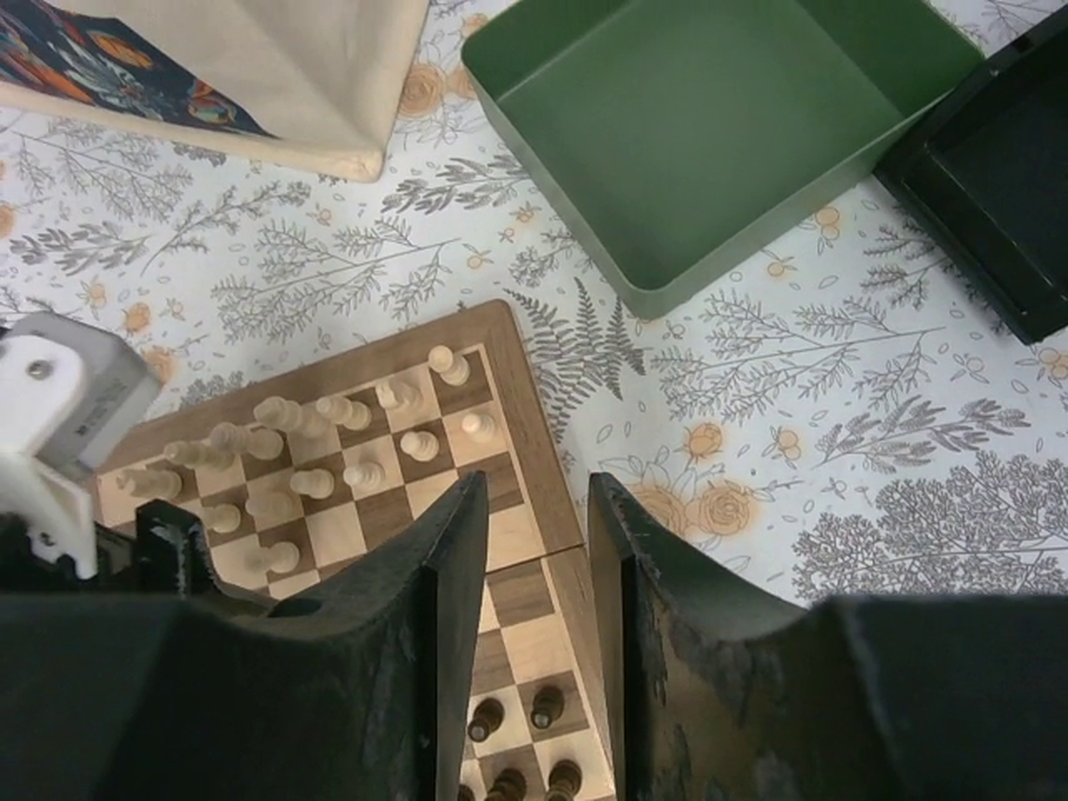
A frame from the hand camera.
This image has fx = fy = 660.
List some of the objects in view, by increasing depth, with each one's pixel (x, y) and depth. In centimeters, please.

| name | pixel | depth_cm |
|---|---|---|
| dark brown chess piece | [548, 705] | 32.6 |
| light wooden chess piece | [277, 413] | 32.7 |
| light wooden chess piece | [392, 394] | 33.3 |
| light wooden chess piece | [481, 428] | 33.6 |
| light wooden chess piece | [337, 409] | 33.9 |
| light wooden chess piece | [419, 446] | 33.9 |
| beige fabric bag | [316, 85] | 33.9 |
| light wooden chess piece | [366, 476] | 34.5 |
| light wooden chess piece | [454, 369] | 34.7 |
| light wooden chess piece | [186, 454] | 34.9 |
| light wooden chess piece | [317, 483] | 35.6 |
| light wooden chess piece | [282, 558] | 36.1 |
| wooden chessboard | [454, 396] | 36.5 |
| light wooden chess piece | [264, 444] | 36.7 |
| light wooden chess piece | [276, 504] | 36.8 |
| green plastic bin | [675, 141] | 39.2 |

